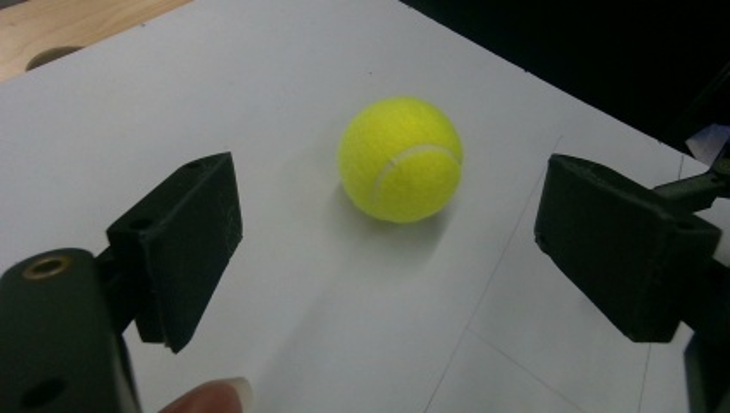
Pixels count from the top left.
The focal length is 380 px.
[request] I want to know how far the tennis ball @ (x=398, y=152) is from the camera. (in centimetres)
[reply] Looks like 17.2 centimetres.
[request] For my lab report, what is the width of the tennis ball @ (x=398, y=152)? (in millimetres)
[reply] The tennis ball @ (x=398, y=152): about 62 millimetres.
